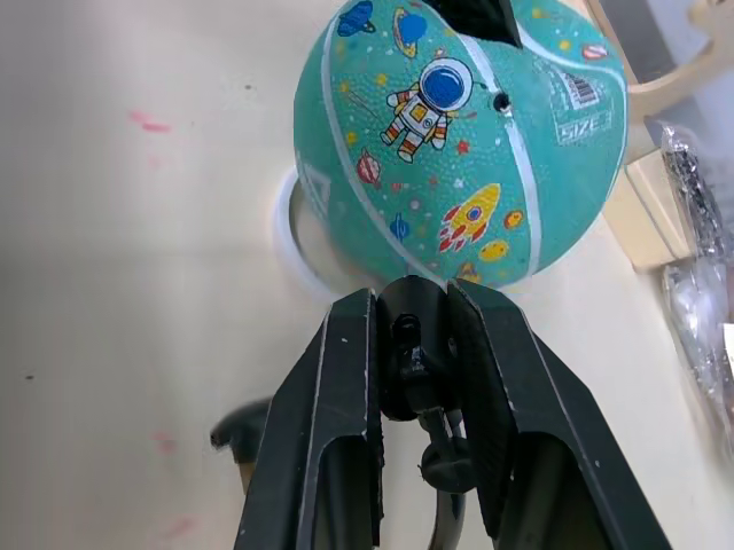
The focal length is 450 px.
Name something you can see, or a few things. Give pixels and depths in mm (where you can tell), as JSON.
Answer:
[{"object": "valve", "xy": [501, 103], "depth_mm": 171}, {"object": "needle fitting", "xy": [412, 345]}]

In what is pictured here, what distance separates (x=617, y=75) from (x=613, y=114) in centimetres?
1.7

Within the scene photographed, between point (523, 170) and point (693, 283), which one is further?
point (693, 283)

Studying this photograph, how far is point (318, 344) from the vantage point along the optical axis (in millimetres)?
75

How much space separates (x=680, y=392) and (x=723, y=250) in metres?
0.16

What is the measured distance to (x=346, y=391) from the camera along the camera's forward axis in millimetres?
65

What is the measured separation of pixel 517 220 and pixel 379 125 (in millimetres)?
71

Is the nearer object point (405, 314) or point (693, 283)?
point (405, 314)

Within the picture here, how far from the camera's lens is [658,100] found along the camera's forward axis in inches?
22.51

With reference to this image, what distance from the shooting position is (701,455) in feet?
1.42

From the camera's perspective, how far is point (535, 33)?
187 mm

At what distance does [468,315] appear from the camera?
8.3 centimetres

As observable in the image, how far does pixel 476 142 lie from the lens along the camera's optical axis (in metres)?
0.17

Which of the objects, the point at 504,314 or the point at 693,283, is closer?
the point at 504,314

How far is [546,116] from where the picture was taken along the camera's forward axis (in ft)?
0.58

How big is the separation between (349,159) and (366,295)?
0.10m

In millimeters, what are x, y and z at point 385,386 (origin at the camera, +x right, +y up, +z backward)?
(4, -21, -81)

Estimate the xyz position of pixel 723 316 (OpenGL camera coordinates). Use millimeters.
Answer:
(374, -50, -462)
